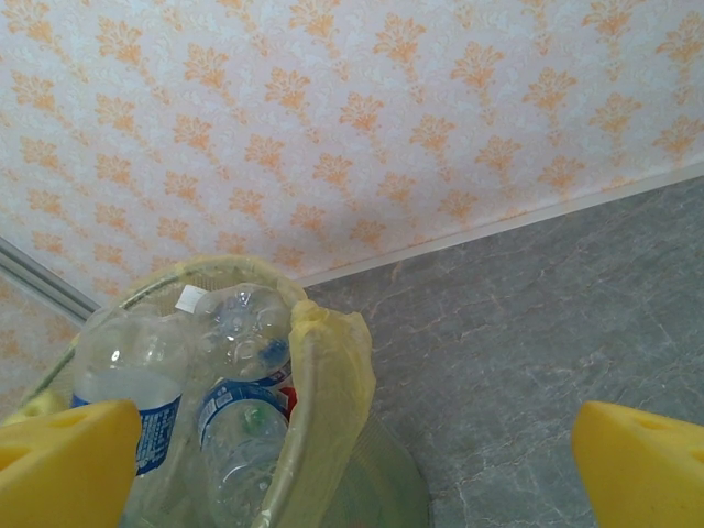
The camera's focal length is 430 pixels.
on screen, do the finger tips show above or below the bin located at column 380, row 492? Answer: above
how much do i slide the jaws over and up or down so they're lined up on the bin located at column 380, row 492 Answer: 17 mm to the right, 213 mm down
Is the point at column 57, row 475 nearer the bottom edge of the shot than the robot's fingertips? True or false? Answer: true
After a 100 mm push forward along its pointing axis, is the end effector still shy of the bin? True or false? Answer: true
